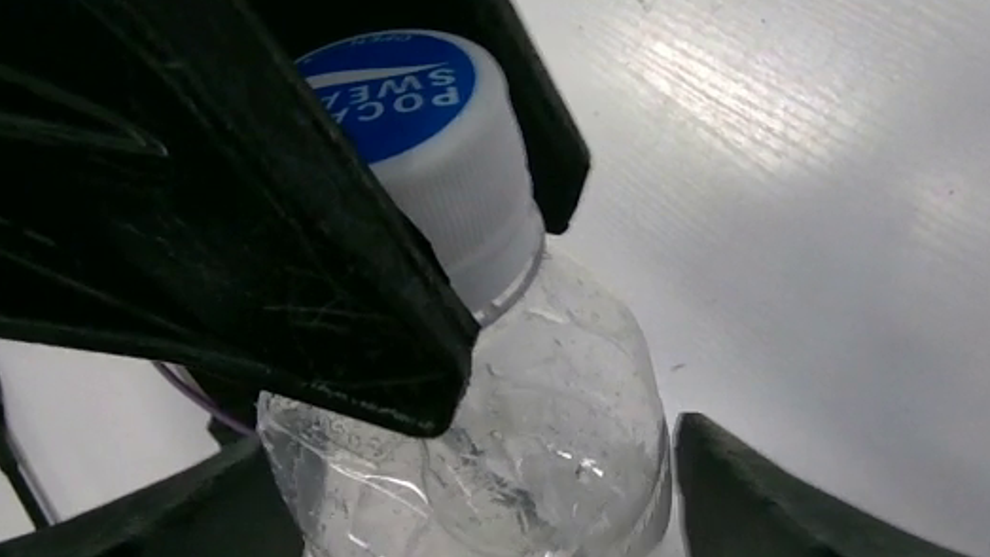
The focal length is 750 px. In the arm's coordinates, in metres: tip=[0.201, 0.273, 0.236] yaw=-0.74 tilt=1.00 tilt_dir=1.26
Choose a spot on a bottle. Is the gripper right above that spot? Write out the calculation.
Bottle: pixel (491, 546)
Where the gripper would land: (496, 427)
Offset right in the image ≈ 0.017 m
Offset up in the image ≈ -0.016 m
Image right, in the arm's axes = (cos(yaw), sin(yaw)) = (cos(-0.74), sin(-0.74)) = (0.738, -0.674)
Image up, in the arm's axes = (-sin(yaw), cos(yaw)) = (0.674, 0.738)
Move = offset right · image right + offset up · image up = 0.017 · (0.738, -0.674) + (-0.016) · (0.674, 0.738) = (0.002, -0.023) m
Target = tip + move = (0.201, 0.273) + (0.002, -0.023) = (0.203, 0.250) m
Length of the move = √(0.002² + (-0.023)²) = 0.023 m
Lined up (within 0.02 m)? 0.023 ≥ 0.02, so no
